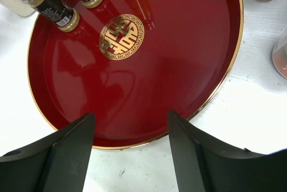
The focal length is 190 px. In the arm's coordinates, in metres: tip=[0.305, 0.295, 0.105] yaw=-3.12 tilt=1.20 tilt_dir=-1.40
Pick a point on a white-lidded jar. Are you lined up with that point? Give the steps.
White-lidded jar: at (283, 56)
Going straight down, the gripper lands at: (158, 127)
Error right in the picture ≈ 0.126 m
Error up in the picture ≈ 0.053 m
Picture right, in the arm's axes = (cos(yaw), sin(yaw)) = (cos(-3.12), sin(-3.12)) = (-1.000, -0.022)
Picture up, in the arm's axes = (-sin(yaw), cos(yaw)) = (0.022, -1.000)
Move = error right * picture right + error up * picture up = 0.126 * (-1.000, -0.022) + 0.053 * (0.022, -1.000) = (-0.125, -0.056) m
New position = tip + move = (0.305, 0.295) + (-0.125, -0.056) = (0.180, 0.239) m
Length of the move = sqrt((-0.125)^2 + (-0.056)^2) = 0.137 m
Lined up (within 0.02 m)? 0.137 >= 0.02, so no
